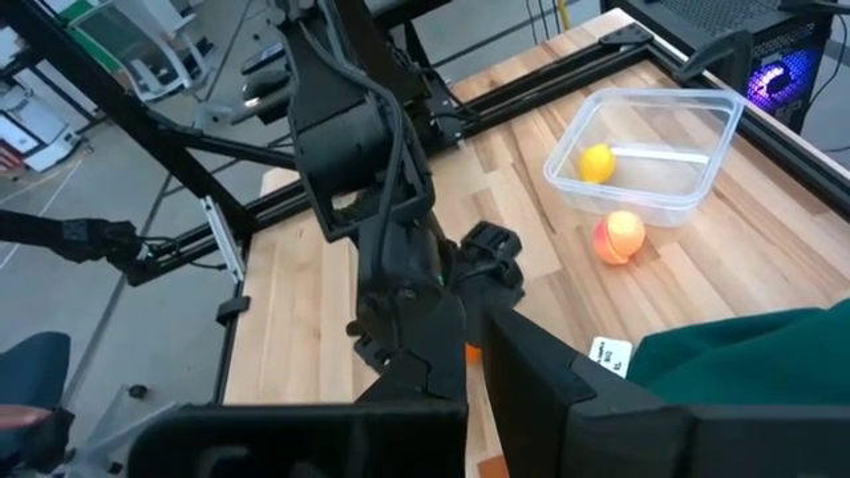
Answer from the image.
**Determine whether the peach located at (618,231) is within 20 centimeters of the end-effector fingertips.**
no

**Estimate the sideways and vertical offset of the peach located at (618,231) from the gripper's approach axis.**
The sideways and vertical offset from the gripper's axis to the peach located at (618,231) is 19.3 centimeters right and 9.1 centimeters down.

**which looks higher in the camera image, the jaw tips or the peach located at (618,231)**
The peach located at (618,231) is higher in the camera image.

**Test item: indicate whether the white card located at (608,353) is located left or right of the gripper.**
Relative to the gripper, the white card located at (608,353) is on the right.

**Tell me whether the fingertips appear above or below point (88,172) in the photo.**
In the photo, the fingertips are below point (88,172).

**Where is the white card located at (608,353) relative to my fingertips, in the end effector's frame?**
Measured from the fingertips in the gripper's frame, the white card located at (608,353) lies 16.9 centimeters right, 19.0 centimeters down and 25.2 centimeters forward.

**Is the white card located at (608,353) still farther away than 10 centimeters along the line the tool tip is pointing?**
yes

